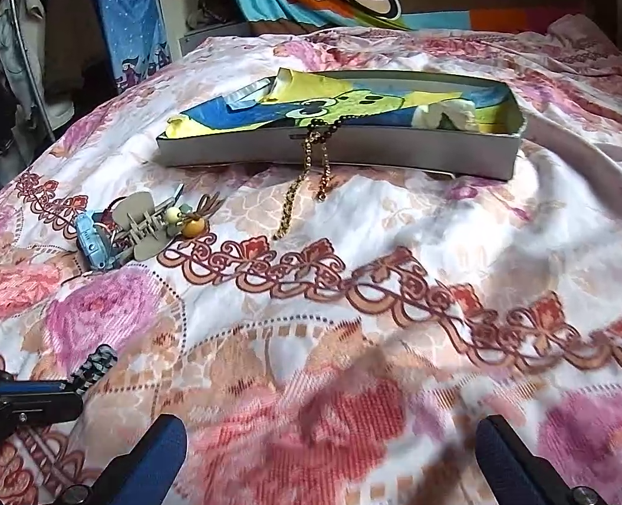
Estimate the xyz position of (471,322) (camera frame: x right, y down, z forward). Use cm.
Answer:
(8.0, 3.2, 16.5)

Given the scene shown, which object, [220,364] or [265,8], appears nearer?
[220,364]

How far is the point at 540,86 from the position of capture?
1.869ft

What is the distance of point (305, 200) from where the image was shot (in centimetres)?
25.8

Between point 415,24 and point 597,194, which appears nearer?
point 597,194

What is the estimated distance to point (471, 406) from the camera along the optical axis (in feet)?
0.366

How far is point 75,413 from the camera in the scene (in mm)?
144

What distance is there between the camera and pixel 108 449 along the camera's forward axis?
0.116 meters

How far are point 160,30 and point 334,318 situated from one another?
5.215 feet

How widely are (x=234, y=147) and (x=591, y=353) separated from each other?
1.029 ft

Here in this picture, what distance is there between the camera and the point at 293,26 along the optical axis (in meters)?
1.226

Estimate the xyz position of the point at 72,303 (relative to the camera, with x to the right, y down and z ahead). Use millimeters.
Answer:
(-159, 27, 203)

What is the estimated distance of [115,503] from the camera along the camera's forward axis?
5.7 centimetres

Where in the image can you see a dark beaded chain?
(325, 154)

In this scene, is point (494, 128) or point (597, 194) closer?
point (597, 194)

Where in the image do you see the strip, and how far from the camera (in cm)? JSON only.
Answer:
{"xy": [95, 368], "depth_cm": 16.5}

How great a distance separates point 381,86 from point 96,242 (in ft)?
1.312

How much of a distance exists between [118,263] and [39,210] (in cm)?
19.6

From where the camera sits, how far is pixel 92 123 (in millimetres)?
568
